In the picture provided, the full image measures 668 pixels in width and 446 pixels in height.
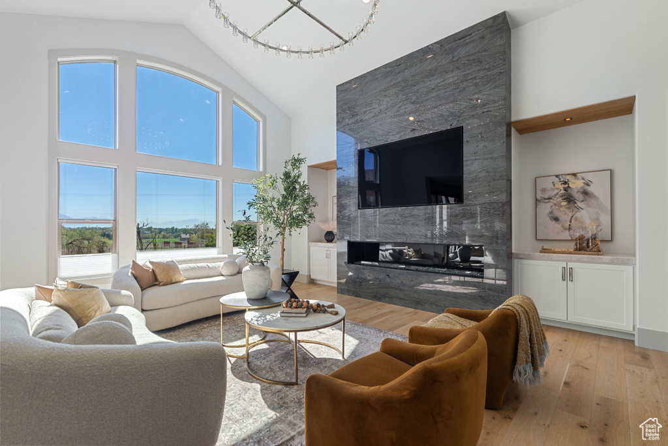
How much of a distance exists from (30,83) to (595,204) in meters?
7.17

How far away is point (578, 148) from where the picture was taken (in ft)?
12.6

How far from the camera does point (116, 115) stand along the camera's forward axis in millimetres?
4680

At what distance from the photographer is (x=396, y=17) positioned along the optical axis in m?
4.00

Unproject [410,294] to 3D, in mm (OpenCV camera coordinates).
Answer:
(1105, 1035, 4453)

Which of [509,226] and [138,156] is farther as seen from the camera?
[138,156]

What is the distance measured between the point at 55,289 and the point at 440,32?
192 inches

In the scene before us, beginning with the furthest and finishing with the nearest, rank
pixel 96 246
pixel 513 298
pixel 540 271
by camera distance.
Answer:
1. pixel 96 246
2. pixel 540 271
3. pixel 513 298

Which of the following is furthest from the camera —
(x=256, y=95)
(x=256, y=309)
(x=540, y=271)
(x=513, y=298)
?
(x=256, y=95)

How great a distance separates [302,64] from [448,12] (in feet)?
8.06

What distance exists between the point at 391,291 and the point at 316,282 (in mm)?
2091

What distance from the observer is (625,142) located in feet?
11.6

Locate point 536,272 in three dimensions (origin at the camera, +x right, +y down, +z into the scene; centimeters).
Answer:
(239, 58, 364)

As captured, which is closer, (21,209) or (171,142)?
(21,209)

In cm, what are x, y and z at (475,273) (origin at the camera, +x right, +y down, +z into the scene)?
(177, 63, 386)

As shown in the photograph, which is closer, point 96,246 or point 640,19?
point 640,19

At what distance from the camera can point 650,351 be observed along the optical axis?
2.86 metres

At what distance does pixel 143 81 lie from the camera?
4961 mm

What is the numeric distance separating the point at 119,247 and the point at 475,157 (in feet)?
16.9

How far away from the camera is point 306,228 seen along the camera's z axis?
631 cm

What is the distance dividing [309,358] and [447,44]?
415cm

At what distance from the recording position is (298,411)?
6.34 ft

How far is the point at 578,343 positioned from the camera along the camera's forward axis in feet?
10.1
